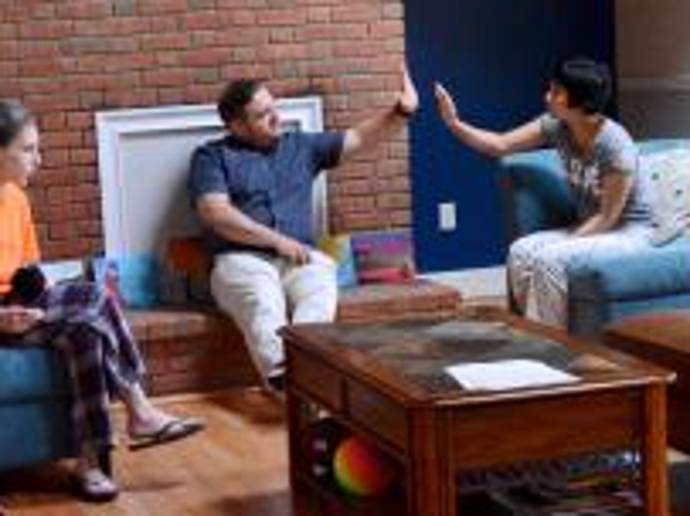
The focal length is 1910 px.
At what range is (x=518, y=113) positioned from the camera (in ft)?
27.0

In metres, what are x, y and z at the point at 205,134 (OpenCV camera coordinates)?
(-0.50, -0.45, 6.96)

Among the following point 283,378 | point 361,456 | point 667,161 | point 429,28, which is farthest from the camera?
point 429,28

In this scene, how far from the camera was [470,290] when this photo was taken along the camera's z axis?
8.15 metres

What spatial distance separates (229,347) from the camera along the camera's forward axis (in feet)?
20.9

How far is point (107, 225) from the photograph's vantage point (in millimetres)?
6875

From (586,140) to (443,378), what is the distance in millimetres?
2402

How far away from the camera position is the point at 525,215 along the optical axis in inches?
257

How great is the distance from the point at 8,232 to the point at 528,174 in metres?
2.05

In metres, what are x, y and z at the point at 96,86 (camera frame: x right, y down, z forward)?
(-0.88, -0.61, 6.82)

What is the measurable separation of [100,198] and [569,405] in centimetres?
316

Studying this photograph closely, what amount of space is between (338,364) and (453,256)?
385 cm

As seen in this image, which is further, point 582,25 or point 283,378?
point 582,25

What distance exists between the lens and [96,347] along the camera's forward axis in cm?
507

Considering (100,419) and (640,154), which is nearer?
(100,419)

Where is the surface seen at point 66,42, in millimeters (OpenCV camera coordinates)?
(-978, -757, 6760)

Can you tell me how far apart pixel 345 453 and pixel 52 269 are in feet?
7.83

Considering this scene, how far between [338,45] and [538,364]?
313cm

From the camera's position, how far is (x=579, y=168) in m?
6.39

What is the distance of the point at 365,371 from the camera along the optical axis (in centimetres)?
427

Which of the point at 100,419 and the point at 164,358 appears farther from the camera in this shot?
the point at 164,358

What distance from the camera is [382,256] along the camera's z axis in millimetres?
6928

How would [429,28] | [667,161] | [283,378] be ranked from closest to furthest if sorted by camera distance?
[283,378]
[667,161]
[429,28]
